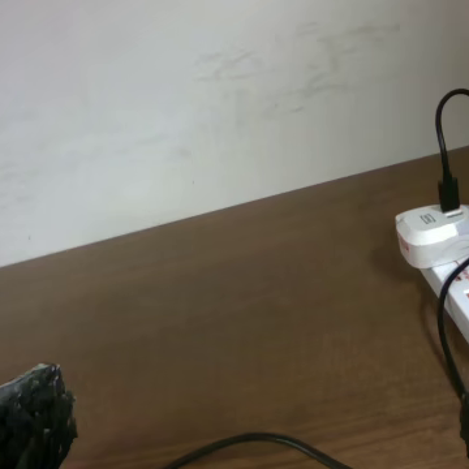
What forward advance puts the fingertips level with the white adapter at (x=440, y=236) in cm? 24.2cm
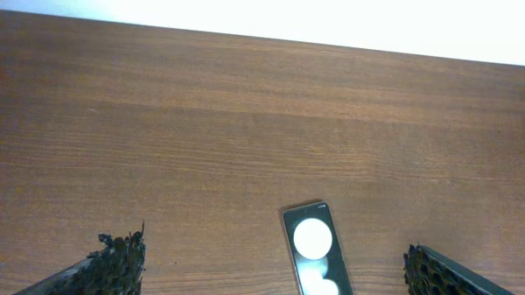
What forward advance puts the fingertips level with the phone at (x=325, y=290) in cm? 20.2cm
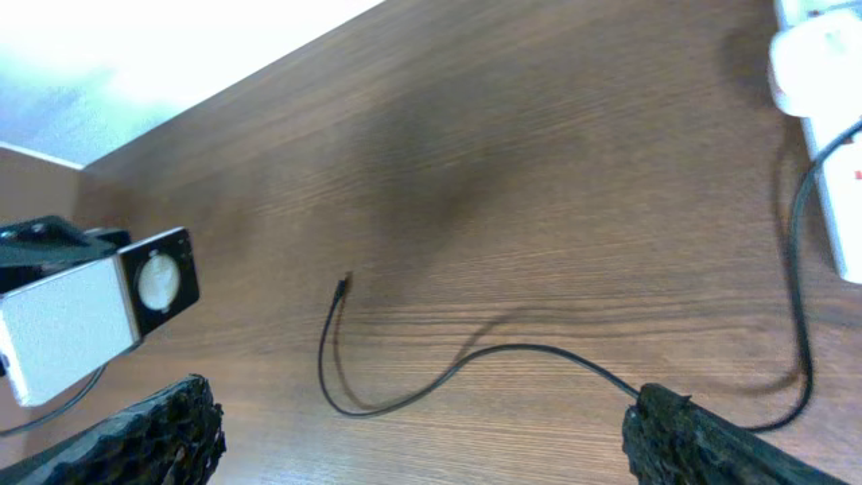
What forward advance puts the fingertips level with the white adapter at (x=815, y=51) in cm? 19.7cm
